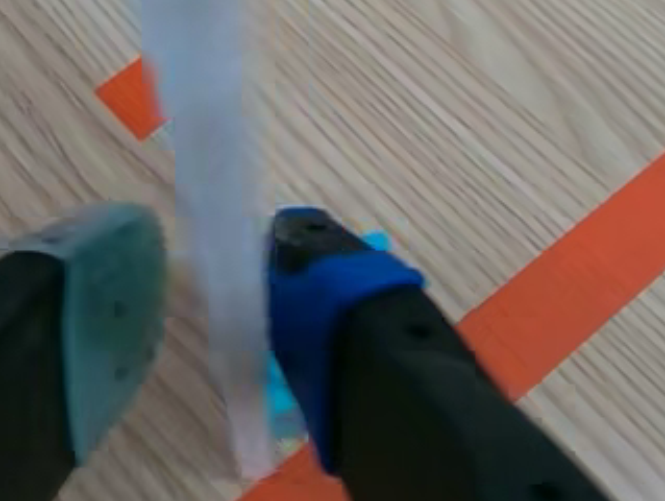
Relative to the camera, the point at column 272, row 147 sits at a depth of 19.4 centimeters.
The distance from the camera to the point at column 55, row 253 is 9.8 centimeters.
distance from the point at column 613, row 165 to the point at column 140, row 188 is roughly 11.1 centimeters
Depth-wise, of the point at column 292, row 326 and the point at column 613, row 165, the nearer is the point at column 292, row 326.
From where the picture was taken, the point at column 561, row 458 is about 7.0 centimeters away.
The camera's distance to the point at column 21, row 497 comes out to 9.0 centimeters.
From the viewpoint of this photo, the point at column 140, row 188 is 18.8 centimeters away.
